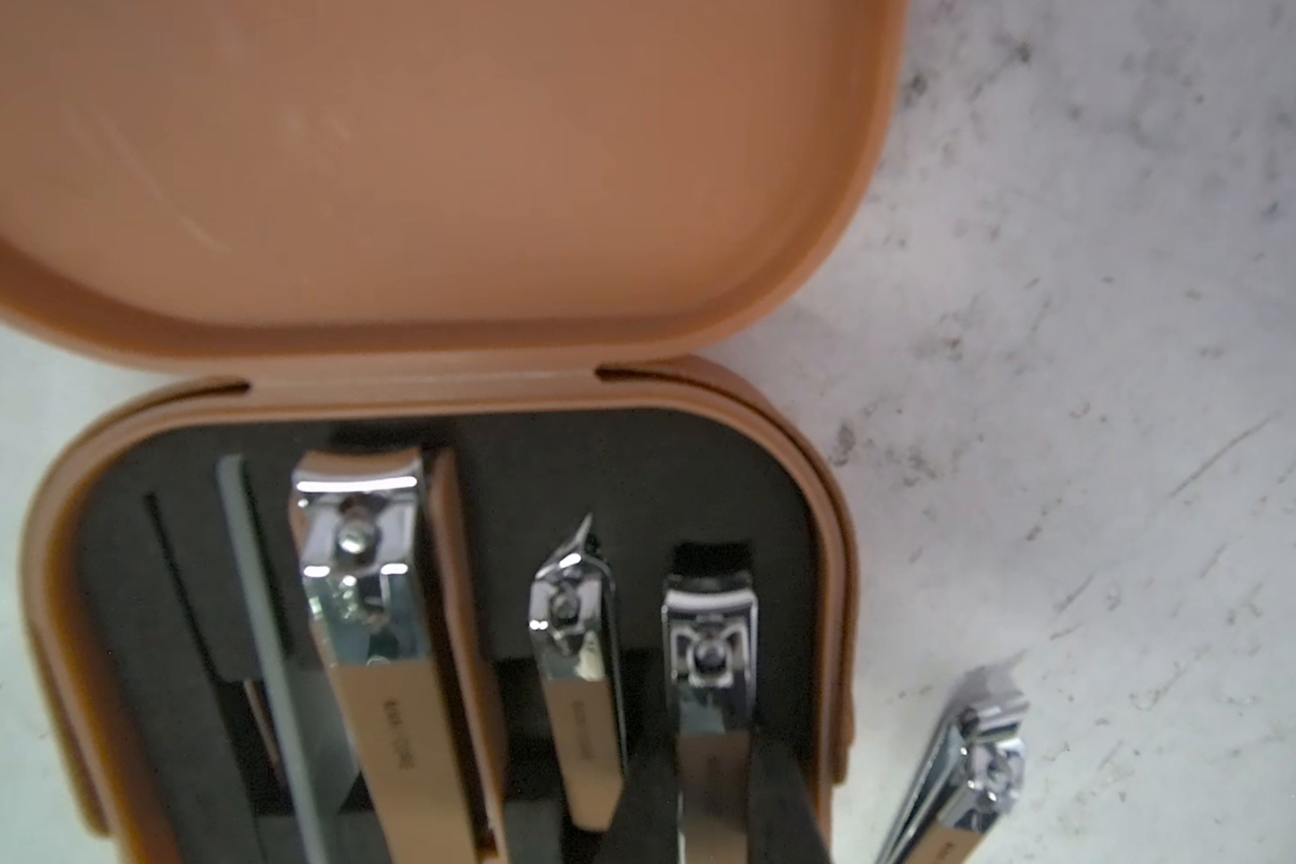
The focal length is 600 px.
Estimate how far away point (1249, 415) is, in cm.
10.5
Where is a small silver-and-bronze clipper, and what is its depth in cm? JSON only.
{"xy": [709, 673], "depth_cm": 8.4}
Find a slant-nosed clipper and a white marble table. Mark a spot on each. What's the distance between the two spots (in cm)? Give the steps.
Slant-nosed clipper: pixel (573, 673), depth: about 9.1 cm
White marble table: pixel (1158, 275), depth: about 9.7 cm
Difference in the image plane: about 11.0 cm
Depth difference = 9.7 - 9.1 = 0.6 cm
Total distance = sqrt(difference in the image plane^2 + depth difference^2) = sqrt(11.0^2 + 0.6^2) = 11.0 cm
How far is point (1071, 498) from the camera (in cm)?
10.6
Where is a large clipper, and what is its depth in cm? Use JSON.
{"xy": [398, 692], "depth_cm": 8.2}
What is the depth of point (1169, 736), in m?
0.12
